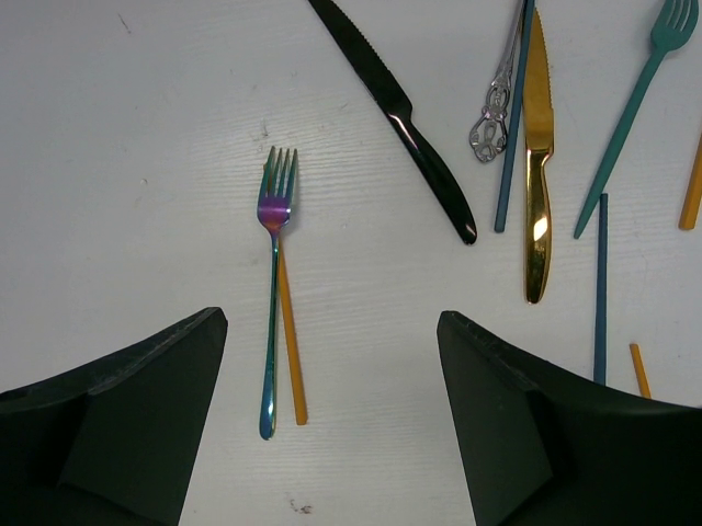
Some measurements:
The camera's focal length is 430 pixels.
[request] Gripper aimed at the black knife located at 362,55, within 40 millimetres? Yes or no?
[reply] Yes.
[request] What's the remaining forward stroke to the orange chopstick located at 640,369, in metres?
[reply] Something like 0.049 metres.
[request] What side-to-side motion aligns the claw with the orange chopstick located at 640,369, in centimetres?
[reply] Estimate: 20.4 centimetres right.
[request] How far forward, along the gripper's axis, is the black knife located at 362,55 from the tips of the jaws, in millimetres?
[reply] About 219 millimetres, forward only.
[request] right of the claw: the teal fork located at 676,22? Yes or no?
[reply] Yes.
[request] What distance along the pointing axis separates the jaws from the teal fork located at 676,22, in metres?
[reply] 0.213 metres.
